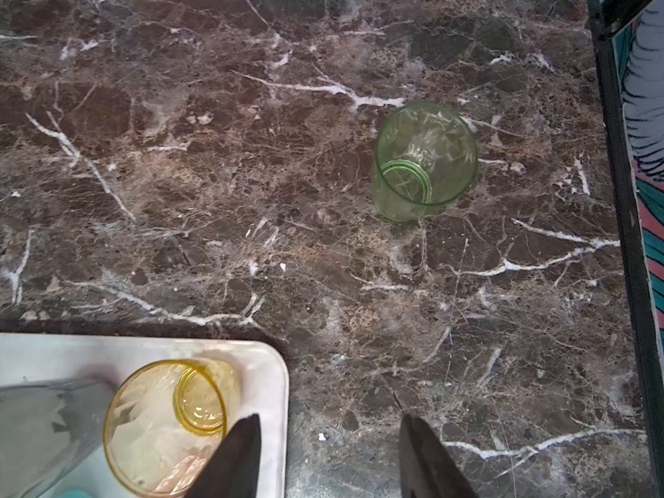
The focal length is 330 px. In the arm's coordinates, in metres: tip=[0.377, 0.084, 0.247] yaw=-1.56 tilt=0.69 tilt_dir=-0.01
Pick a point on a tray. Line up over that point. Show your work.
Tray: pixel (6, 358)
Where the gripper would land: (324, 359)
Error right in the image ≈ -0.306 m
Error up in the image ≈ -0.002 m
Image right, in the arm's axes = (cos(yaw), sin(yaw)) = (cos(-1.56), sin(-1.56)) = (0.011, -1.000)
Image up, in the arm's axes = (-sin(yaw), cos(yaw)) = (1.000, 0.011)
Move = error right × image right + error up × image up = -0.306 × (0.011, -1.000) + (-0.002) × (1.000, 0.011) = (-0.005, 0.306) m
New position = tip + move = (0.377, 0.084) + (-0.005, 0.306) = (0.372, 0.390) m
Distance to move = √((-0.005)² + 0.306²) = 0.306 m
Lined up before the move (within 0.02 m)? 0.306 ≥ 0.02, so no
